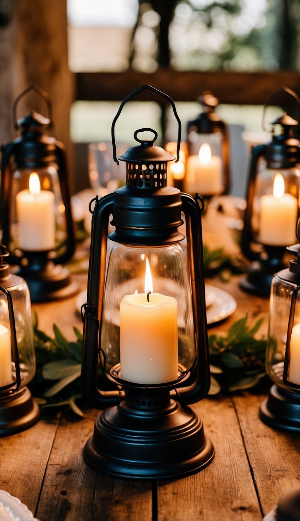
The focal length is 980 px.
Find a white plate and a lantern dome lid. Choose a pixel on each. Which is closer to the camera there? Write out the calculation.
White plate: pixel (213, 303), depth: about 119.0 cm
Lantern dome lid: pixel (146, 150), depth: about 80.4 cm
Comparison: 80.4 < 119.0
Answer: lantern dome lid
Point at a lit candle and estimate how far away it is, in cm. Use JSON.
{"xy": [149, 336], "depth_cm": 82.1}
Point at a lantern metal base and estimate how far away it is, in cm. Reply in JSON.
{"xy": [149, 439], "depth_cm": 82.8}
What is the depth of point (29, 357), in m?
0.946
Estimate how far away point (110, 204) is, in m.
0.830
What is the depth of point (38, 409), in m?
0.938
